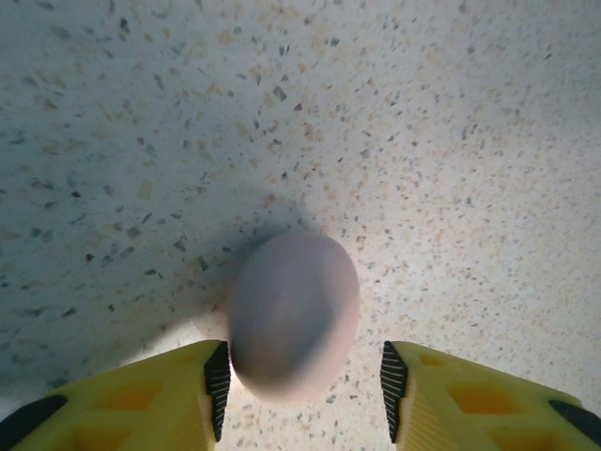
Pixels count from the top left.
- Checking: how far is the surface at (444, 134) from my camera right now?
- I'd estimate 15.9 centimetres.
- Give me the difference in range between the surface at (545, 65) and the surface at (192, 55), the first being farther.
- 10.3 centimetres, approximately.
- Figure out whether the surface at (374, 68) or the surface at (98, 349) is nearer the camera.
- The surface at (98, 349) is closer.
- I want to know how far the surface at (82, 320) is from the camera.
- 9.0 centimetres or so.
